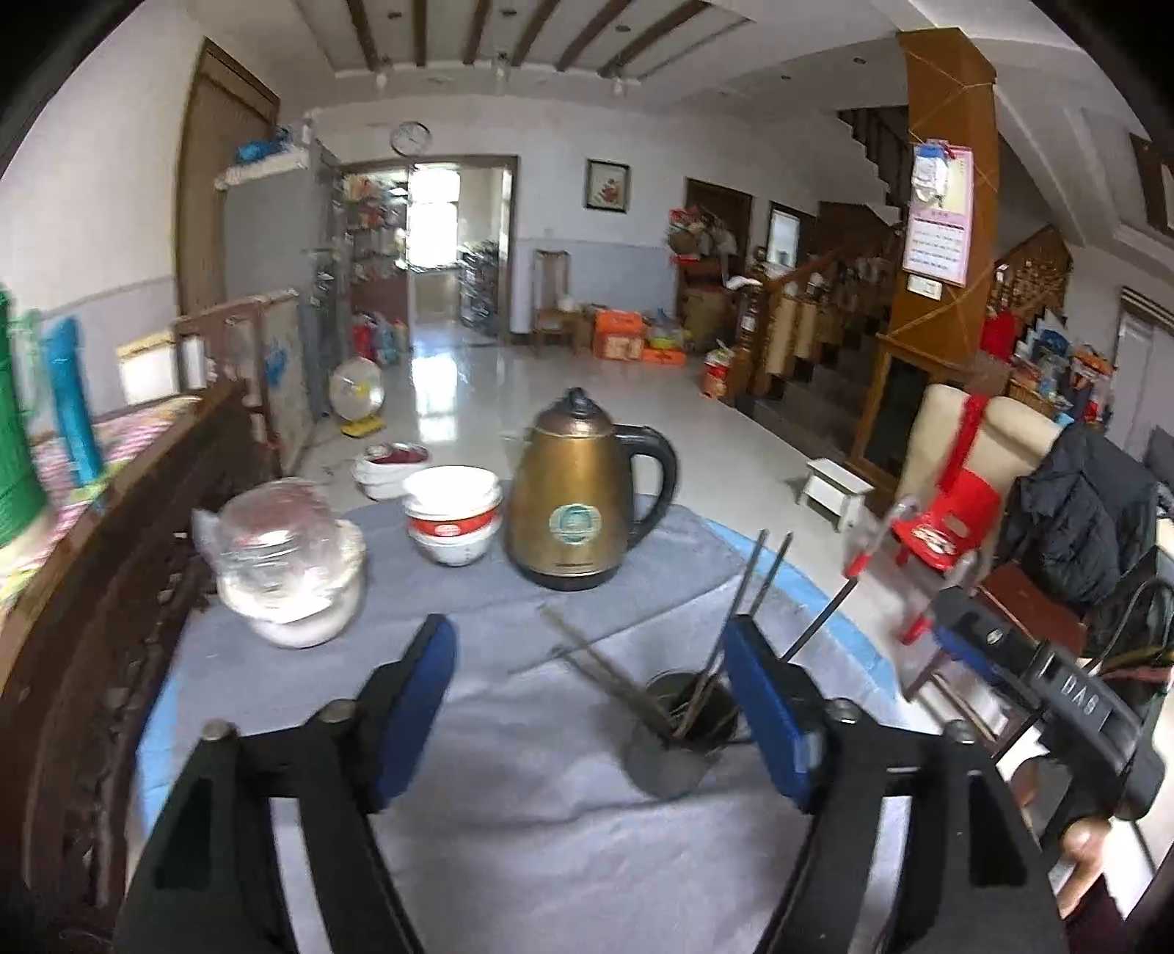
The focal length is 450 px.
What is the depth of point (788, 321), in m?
2.857
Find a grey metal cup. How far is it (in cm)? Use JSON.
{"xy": [671, 749], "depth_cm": 28.3}
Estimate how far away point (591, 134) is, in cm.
341.9
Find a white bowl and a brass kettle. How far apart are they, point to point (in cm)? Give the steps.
White bowl: pixel (308, 627), depth: about 40.4 cm
Brass kettle: pixel (580, 500), depth: about 50.7 cm
Offset across the image: about 32.1 cm
Depth offset = 50.7 - 40.4 = 10.3 cm
Straight-line distance = sqrt(offset across the image^2 + depth offset^2) = sqrt(32.1^2 + 10.3^2) = 33.7 cm
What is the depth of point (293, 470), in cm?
189.9
